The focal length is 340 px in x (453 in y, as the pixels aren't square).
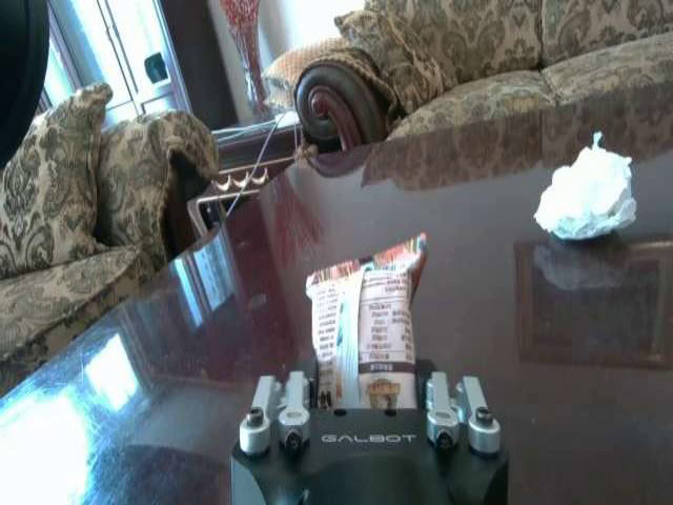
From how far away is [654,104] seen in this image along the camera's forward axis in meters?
0.490

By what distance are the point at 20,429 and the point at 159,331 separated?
11.5cm

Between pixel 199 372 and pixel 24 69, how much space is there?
297mm

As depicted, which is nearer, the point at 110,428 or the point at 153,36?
the point at 110,428

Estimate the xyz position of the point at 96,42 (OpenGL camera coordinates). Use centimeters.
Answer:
(-160.9, 106.7, -223.3)

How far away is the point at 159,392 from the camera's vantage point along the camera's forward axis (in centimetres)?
26.7

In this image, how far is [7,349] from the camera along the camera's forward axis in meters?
0.614

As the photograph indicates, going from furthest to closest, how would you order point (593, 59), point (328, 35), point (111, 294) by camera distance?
1. point (328, 35)
2. point (593, 59)
3. point (111, 294)

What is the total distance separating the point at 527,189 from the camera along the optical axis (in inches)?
14.78

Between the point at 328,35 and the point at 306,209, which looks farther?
the point at 328,35

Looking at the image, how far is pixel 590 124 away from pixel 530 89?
2.089 ft

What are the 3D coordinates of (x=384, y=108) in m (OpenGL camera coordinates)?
(0.158, 0.398, -1.210)

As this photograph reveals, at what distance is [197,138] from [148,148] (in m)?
0.164

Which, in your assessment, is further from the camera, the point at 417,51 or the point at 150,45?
the point at 150,45

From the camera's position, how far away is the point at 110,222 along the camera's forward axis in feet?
3.103

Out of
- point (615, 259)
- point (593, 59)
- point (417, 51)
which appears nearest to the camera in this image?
point (615, 259)

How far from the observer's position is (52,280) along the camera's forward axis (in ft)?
2.609

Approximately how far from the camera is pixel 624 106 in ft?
1.696

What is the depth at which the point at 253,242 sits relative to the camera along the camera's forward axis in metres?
0.474

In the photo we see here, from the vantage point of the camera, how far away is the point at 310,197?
0.574 m

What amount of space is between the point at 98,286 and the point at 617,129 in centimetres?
97.6

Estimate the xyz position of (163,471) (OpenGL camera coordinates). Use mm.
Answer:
(-107, -97, -204)

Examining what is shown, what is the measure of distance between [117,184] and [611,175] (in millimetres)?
1068
